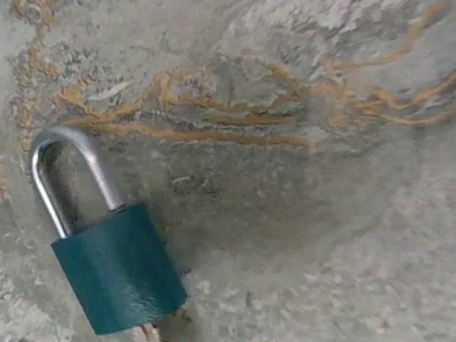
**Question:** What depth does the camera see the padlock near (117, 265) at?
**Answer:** approximately 116 mm

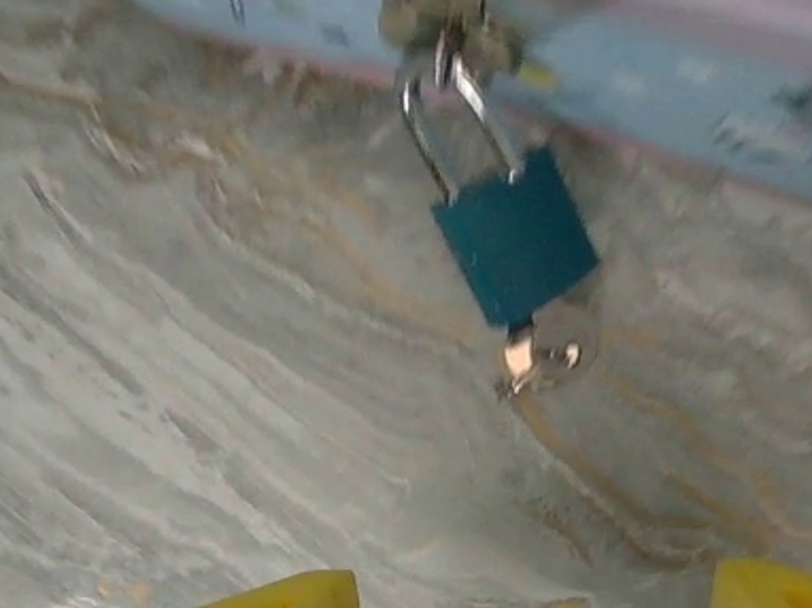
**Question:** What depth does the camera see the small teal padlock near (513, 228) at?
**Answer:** approximately 142 mm

